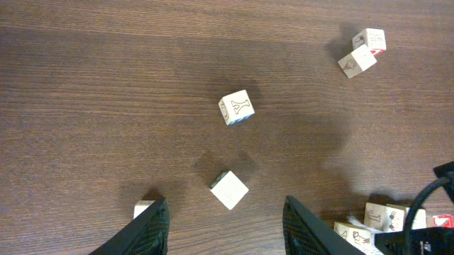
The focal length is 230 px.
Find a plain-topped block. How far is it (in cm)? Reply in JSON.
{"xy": [355, 63], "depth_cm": 31.2}
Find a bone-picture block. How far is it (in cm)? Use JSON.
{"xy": [384, 217], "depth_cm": 27.8}
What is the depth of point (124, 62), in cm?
28.1
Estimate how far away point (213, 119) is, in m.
0.290
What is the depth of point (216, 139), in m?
0.286
